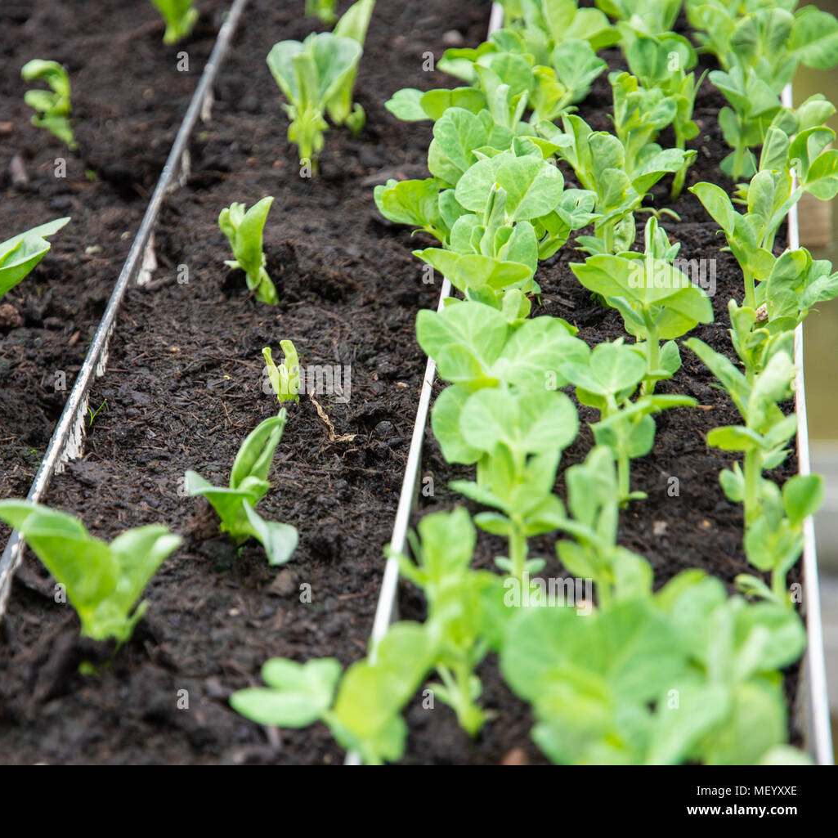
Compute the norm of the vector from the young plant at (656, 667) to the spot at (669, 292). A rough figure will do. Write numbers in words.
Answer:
eight inches
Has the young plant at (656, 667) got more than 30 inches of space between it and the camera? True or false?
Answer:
false
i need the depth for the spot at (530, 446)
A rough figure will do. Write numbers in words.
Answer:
twenty-five inches
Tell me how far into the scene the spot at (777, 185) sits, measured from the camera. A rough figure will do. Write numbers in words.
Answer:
thirty-one inches
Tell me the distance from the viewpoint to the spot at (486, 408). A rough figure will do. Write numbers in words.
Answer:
twenty-five inches
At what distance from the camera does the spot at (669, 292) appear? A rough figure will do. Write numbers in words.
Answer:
twenty-eight inches
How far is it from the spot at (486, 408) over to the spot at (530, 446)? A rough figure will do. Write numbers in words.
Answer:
one inch
